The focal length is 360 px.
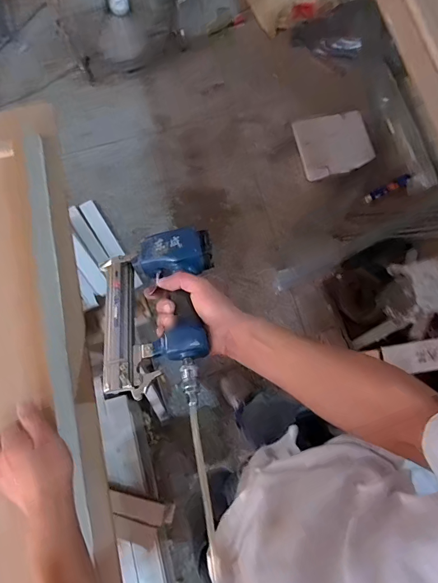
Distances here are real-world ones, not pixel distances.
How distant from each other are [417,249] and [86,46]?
5.647 ft

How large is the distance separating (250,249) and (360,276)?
470 mm

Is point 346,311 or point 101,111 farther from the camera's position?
point 101,111

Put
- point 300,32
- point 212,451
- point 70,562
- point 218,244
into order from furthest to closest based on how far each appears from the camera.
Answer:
point 300,32 > point 218,244 > point 212,451 > point 70,562

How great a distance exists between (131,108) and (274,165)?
80.6 cm

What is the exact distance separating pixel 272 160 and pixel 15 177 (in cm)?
122.9

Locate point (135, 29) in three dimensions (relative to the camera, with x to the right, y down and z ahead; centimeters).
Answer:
(-37.7, -118.3, 160.9)

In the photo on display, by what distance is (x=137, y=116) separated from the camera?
1.840 meters

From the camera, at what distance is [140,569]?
114.8 centimetres

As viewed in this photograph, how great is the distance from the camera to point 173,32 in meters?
1.643

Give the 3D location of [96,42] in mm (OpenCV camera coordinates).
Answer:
(-552, -1125, 1609)

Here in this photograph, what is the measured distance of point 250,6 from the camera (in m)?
1.757

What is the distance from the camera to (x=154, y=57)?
5.537 ft

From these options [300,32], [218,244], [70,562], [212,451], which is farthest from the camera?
[300,32]

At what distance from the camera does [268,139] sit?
1.642 m

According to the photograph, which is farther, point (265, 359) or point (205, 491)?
point (265, 359)

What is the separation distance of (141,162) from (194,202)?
316 millimetres

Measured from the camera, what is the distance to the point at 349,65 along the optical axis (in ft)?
5.701

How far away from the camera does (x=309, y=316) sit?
1497mm

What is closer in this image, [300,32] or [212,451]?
[212,451]

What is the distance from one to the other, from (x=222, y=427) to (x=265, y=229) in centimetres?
83.5

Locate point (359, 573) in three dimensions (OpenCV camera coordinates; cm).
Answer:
(10.8, 21.6, 27.4)

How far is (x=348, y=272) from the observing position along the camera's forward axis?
1505 mm
